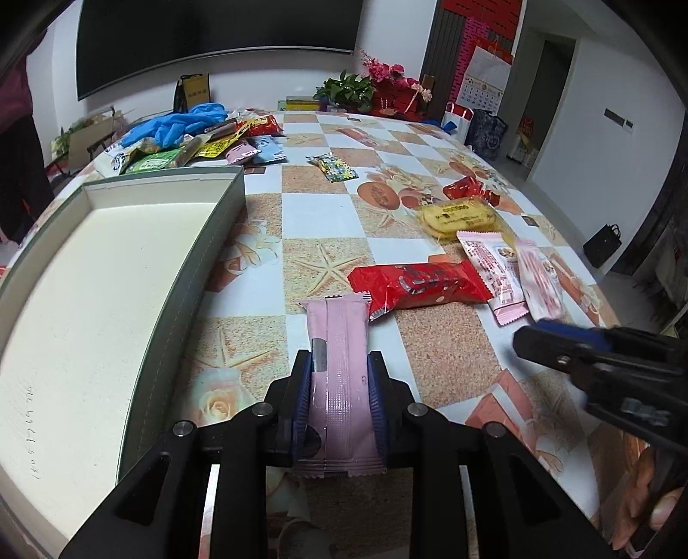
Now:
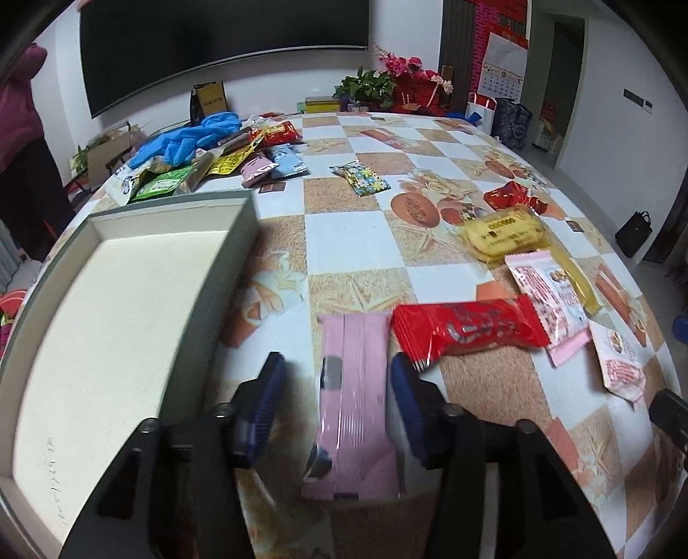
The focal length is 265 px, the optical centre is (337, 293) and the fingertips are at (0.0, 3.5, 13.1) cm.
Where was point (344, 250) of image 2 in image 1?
[314, 222]
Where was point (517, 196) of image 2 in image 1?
[472, 189]
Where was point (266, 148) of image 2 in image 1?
[250, 137]
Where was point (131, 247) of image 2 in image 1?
[123, 215]
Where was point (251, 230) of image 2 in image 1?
[238, 202]
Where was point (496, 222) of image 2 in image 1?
[450, 207]
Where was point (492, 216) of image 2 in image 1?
[448, 203]
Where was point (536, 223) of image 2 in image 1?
[488, 210]
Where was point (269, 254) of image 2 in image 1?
[250, 222]
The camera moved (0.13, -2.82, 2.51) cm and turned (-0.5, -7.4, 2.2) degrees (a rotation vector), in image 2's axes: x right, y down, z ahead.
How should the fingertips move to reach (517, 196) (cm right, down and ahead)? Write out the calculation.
In image 1: (472, 189)
Lens distortion: large, but it mostly cancels out here
Without the rotation = (472, 189) rotated by (0.5, 7.4, -2.2) degrees = (514, 172)
Parallax in y = 172 - 196 = -24 px
Pixels from centre = 172 - 293 = -121 px
Depth = (focal length × move down - pixels from centre × move ahead) / parallax = (265 × (-2.82) - (-121) × 2.51) / (-24) = (-747.3 - (-303.71)) / (-24) = -443.59 / (-24) = 18.5 cm
Right of the camera ≈ 16.1 cm
Down from the camera ≈ -8.7 cm
From the fingertips = (right, down, depth) - fingertips = (16.1, -8.7, 18.5) - (0.0, 3.5, 13.1) = (16.1, -12.2, 5.4) cm
Between the fingers? no
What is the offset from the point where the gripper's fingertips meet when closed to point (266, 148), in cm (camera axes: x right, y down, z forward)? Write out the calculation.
In image 1: (250, 137)
Lens distortion: too large to triangulate
Depth ≈ 27.4 cm
Right of the camera ≈ -8.5 cm
Down from the camera ≈ -17.4 cm
From the fingertips = (right, down, depth) - fingertips = (-8.5, -17.4, 27.4) - (0.0, 3.5, 13.1) = (-8.5, -20.9, 14.3) cm
Between the fingers? no
